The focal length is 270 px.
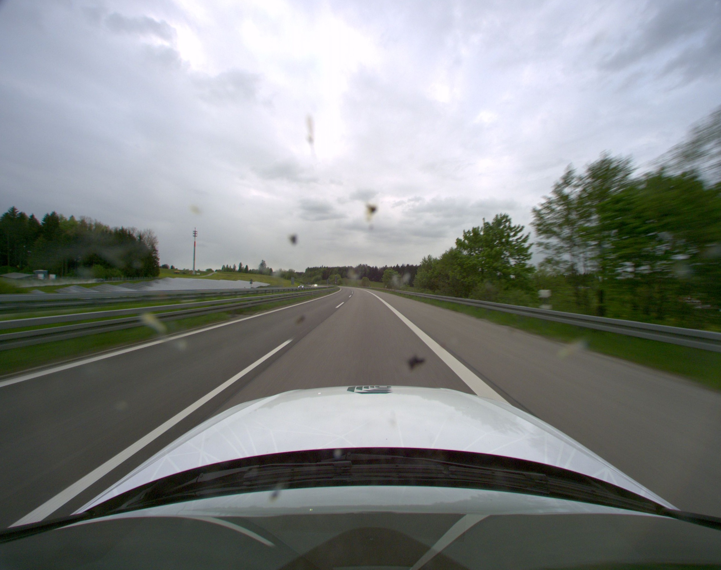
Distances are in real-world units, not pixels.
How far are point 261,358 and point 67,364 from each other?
3934mm

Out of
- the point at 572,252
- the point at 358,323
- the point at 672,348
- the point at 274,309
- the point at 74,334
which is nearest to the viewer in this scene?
the point at 672,348

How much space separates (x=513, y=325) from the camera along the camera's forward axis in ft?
31.1

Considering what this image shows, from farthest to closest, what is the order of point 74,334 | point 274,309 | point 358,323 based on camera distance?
point 274,309
point 358,323
point 74,334

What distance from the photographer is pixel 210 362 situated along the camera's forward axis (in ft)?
18.3

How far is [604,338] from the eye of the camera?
6.51m

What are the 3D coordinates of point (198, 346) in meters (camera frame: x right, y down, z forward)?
(-4.41, 1.64, 7.13)

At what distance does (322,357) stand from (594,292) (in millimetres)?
21226

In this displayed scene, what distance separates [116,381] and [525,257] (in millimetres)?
32207

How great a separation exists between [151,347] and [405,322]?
27.2 ft

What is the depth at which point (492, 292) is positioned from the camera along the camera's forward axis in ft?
82.5

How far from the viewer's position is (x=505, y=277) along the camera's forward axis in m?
28.9

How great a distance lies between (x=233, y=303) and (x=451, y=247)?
34.9 meters

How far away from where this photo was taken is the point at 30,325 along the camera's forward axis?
5899 millimetres

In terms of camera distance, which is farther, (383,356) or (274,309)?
(274,309)

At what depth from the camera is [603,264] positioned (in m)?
14.0

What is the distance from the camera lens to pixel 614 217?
13.9 meters

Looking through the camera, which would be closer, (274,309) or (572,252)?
(274,309)

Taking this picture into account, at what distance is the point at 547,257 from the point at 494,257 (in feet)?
25.5

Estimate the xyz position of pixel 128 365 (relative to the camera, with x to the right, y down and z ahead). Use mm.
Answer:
(-4752, 1627, 5411)

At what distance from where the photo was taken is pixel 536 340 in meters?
7.23

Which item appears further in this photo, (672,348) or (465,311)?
(465,311)

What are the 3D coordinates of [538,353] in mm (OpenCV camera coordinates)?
(3768, 1495, 5879)
